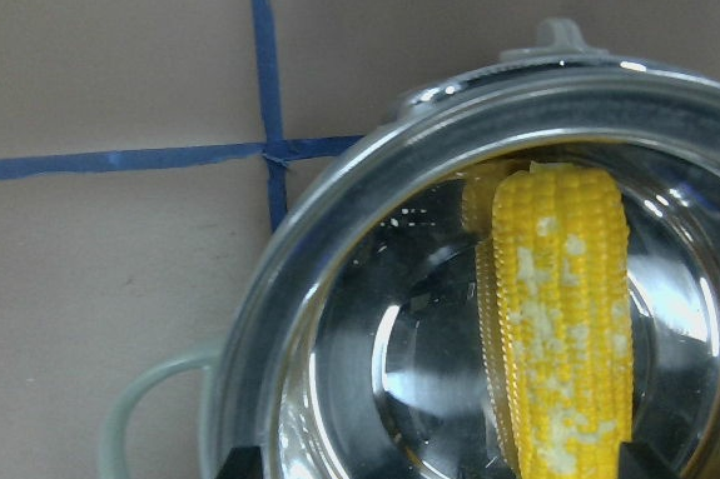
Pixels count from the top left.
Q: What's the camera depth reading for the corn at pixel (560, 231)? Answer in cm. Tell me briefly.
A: Approximately 21.5 centimeters.
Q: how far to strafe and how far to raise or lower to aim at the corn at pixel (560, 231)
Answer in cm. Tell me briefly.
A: Roughly 5.1 centimeters right and 5.8 centimeters up.
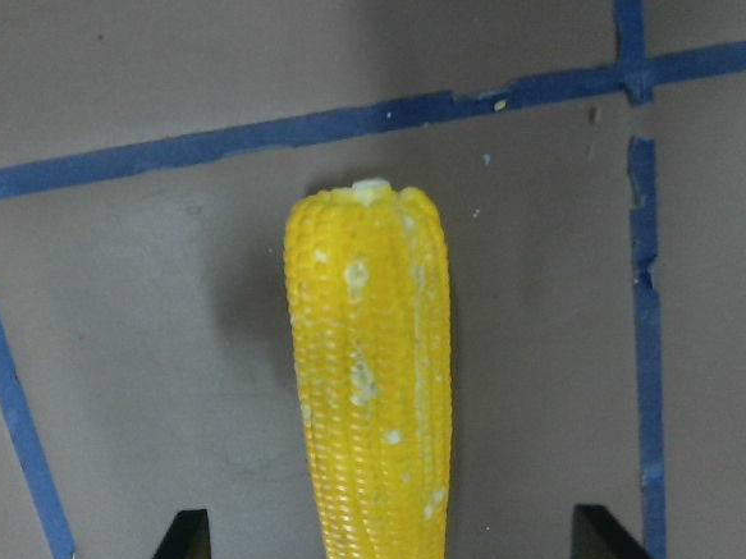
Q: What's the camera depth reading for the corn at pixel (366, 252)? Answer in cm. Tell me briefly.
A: Approximately 14.5 centimeters.
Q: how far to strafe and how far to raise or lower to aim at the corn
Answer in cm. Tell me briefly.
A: Roughly 0.6 centimeters left and 7.3 centimeters up.
